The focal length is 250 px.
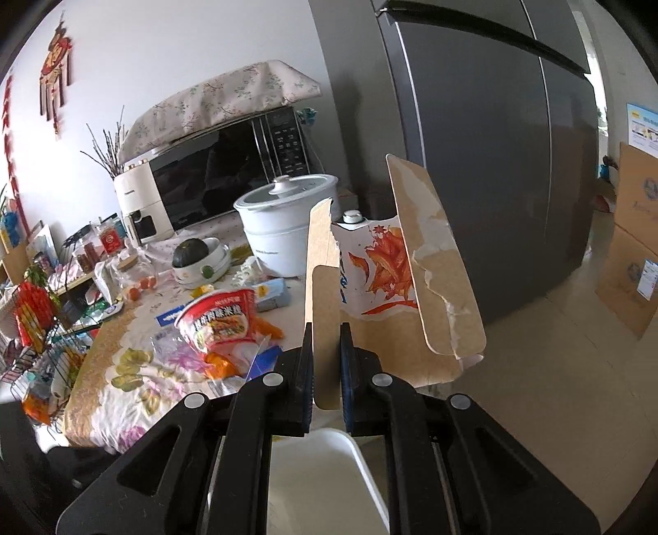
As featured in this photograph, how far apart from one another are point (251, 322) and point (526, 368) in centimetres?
70.8

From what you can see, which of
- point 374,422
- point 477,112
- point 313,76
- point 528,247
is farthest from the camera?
point 313,76

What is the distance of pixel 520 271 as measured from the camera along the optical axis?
22.94 inches

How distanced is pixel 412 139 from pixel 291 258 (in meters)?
0.34

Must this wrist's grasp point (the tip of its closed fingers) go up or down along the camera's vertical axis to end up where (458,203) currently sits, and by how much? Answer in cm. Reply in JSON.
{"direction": "up", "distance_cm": 16.5}

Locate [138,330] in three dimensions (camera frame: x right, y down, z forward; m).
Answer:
(-0.489, 0.157, 0.501)

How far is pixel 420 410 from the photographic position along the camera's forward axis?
63 mm

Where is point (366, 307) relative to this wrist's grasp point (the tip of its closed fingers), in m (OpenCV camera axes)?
(0.023, -0.012, 0.031)

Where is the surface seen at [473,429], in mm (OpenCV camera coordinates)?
(41, 45, 52)

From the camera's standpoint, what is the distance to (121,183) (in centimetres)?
64.5

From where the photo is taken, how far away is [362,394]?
0.07 m

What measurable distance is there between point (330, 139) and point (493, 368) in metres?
0.97

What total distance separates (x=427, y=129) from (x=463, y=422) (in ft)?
1.44

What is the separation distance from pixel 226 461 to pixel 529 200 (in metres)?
0.71

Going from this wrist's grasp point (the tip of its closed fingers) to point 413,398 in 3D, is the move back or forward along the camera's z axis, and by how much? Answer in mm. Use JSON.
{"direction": "back", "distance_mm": 60}

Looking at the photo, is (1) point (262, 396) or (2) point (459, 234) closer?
(1) point (262, 396)

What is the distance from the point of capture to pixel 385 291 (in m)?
0.17

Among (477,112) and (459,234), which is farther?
(459,234)

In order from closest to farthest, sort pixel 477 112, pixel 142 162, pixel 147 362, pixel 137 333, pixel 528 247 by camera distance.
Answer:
1. pixel 477 112
2. pixel 147 362
3. pixel 137 333
4. pixel 528 247
5. pixel 142 162

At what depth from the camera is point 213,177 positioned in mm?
641

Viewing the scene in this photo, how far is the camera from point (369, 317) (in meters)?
0.16

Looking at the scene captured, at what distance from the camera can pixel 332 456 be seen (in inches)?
13.07

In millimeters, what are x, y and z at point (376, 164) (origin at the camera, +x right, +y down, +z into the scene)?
(129, -282, 637)

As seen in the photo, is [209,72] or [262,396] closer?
[262,396]

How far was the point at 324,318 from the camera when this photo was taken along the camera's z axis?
0.12 meters

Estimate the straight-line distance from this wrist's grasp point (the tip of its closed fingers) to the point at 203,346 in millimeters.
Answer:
274

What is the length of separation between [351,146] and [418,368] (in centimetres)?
84.5
